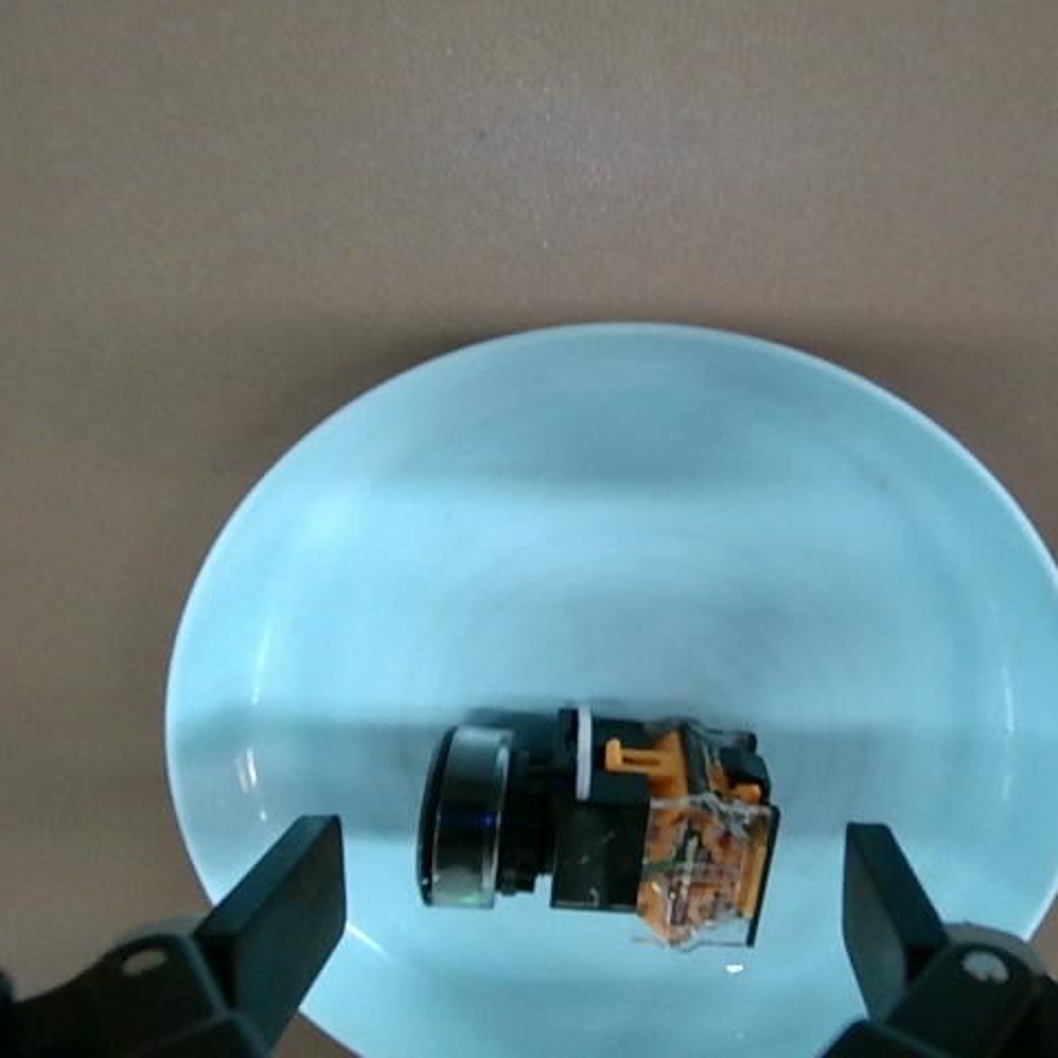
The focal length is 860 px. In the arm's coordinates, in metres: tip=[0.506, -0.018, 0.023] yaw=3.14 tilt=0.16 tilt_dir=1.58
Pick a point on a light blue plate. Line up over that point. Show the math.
Light blue plate: at (635, 516)
Spot straight below the gripper: (601, 843)
Error right in the image ~ 0.008 m
Error up in the image ~ 0.058 m
Image right, in the arm's axes = (cos(yaw), sin(yaw)) = (cos(3.14), sin(3.14)) = (-1.000, 0.002)
Image up, in the arm's axes = (-sin(yaw), cos(yaw)) = (-0.002, -1.000)
Move = error right * image right + error up * image up = 0.008 * (-1.000, 0.002) + 0.058 * (-0.002, -1.000) = (-0.008, -0.058) m
Target = tip + move = (0.506, -0.018) + (-0.008, -0.058) = (0.498, -0.076) m
Distance to move = sqrt((-0.008)**2 + (-0.058)**2) = 0.059 m
Lined up before moving (within 0.02 m)? 0.059 >= 0.02, so no
